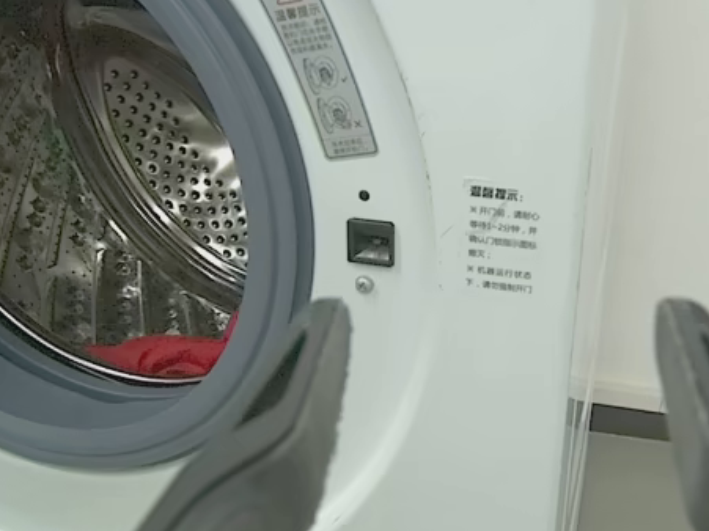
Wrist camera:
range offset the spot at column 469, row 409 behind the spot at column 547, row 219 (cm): 4.9
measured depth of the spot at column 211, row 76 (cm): 36.6
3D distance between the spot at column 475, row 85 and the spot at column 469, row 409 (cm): 15.2
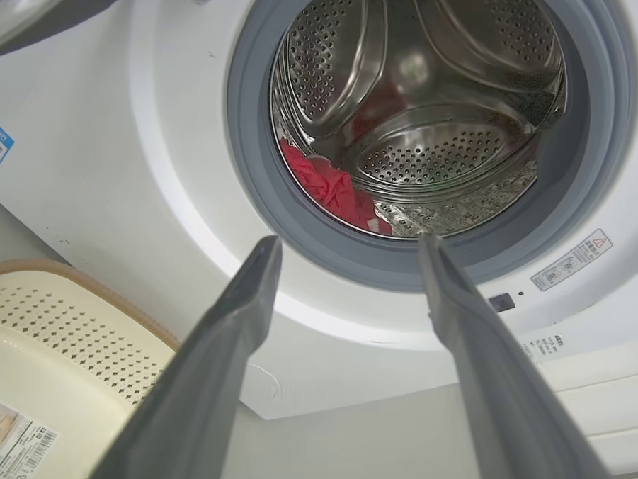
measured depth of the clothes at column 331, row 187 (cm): 52.9
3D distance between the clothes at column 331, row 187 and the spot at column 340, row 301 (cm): 18.0
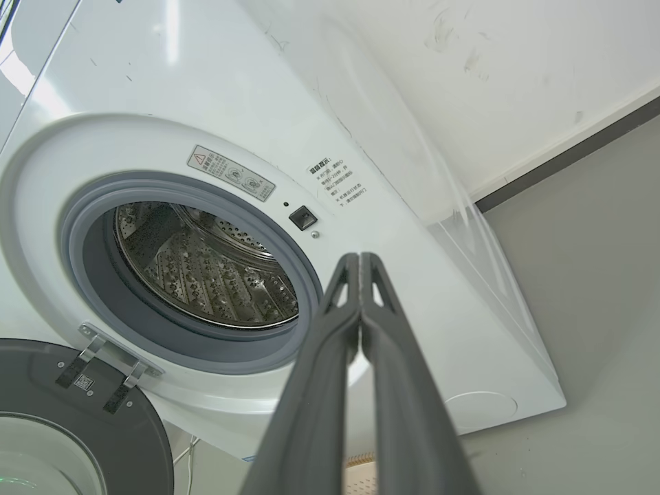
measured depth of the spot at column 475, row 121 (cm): 82.5
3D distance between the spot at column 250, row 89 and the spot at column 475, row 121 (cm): 72.7
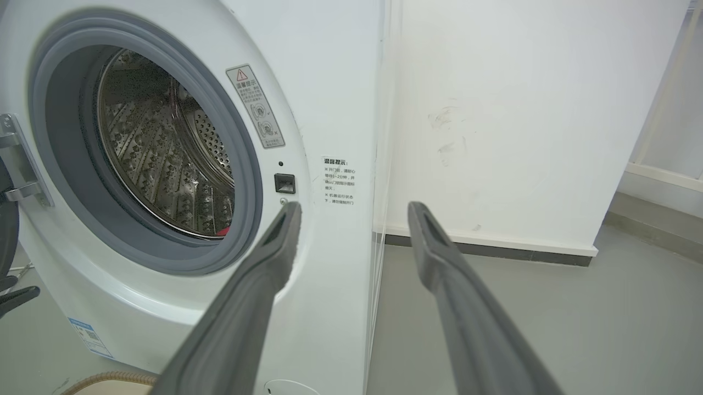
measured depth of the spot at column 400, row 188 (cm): 92.0
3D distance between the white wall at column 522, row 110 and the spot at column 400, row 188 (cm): 41.8
